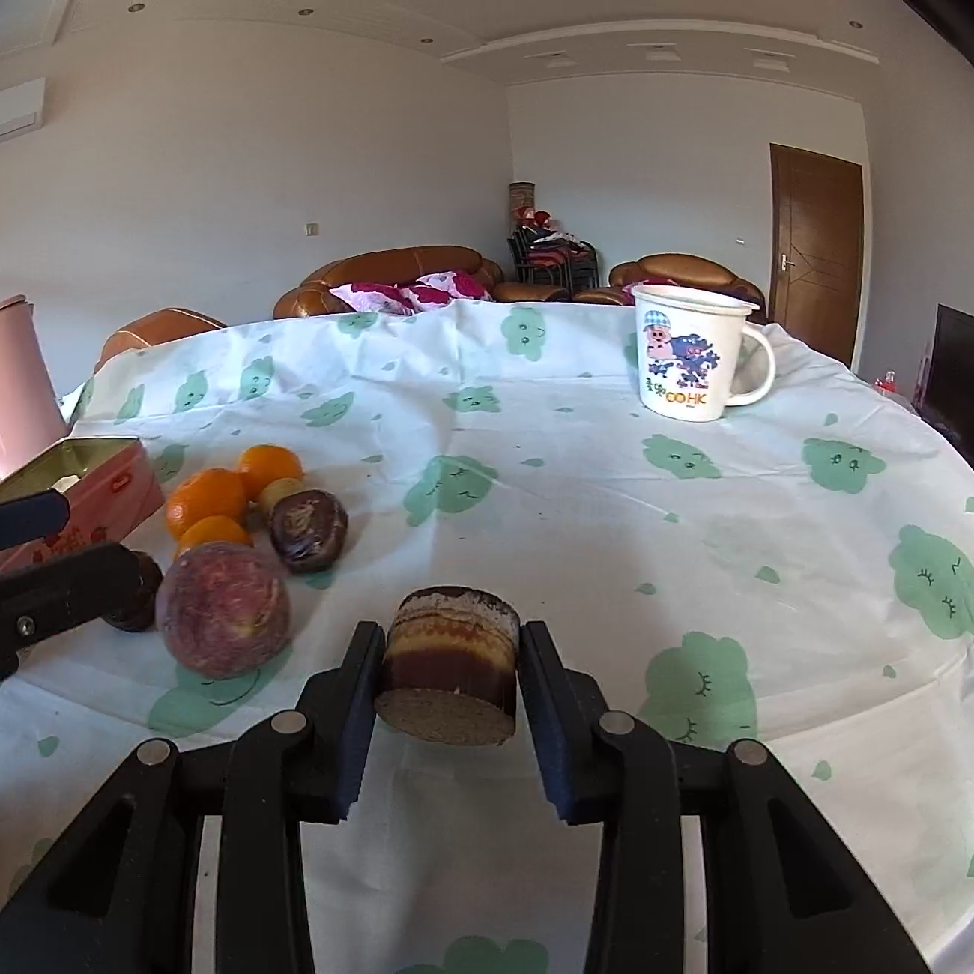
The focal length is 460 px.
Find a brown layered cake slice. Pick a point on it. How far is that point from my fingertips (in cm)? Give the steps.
Where the fingertips would meet: pixel (451, 643), depth ≈ 12.9 cm
Brown layered cake slice: pixel (448, 681), depth ≈ 9.4 cm
Ahead = object depth - fingertip depth = 9.4 - 12.9 = -3.5 cm
Right of the fingertips ≈ -0.1 cm
Down from the fingertips ≈ -0.1 cm
Straight-line distance = √(ahead² + right² + down²) = √((-3.5)² + (-0.1)² + (-0.1)²) = 3.5 cm
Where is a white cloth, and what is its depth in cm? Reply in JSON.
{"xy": [798, 576], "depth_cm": 16.9}
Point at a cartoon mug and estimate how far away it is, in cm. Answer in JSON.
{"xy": [689, 333], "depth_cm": 28.1}
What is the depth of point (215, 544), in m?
0.149
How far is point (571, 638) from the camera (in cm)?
16.1
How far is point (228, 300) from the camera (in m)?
2.310
